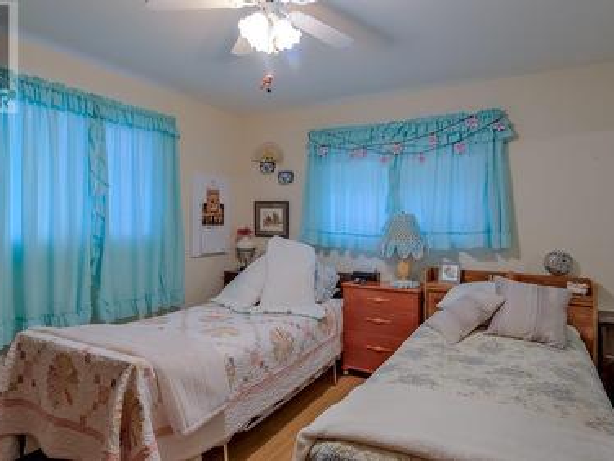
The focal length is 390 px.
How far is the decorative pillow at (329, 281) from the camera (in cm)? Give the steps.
Endpoints: (321, 260), (321, 302)
True size ≈ 35.8 cm
Apparent size = 302 - 260 = 42 px
Distance from the camera = focal length · true size / apparent size = 390 · 35.8 / 42 = 332.4 cm
